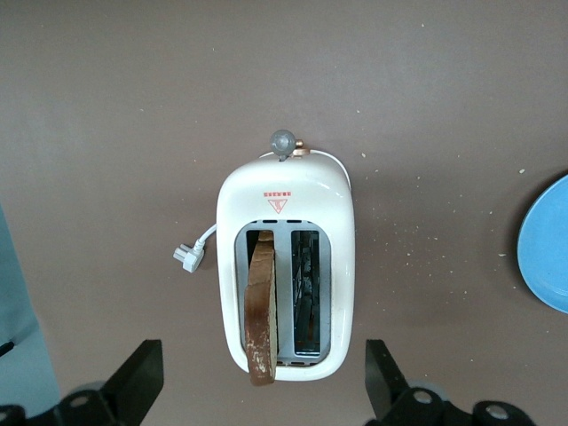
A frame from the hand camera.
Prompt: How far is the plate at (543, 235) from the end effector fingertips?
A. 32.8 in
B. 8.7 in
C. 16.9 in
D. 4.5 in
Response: C

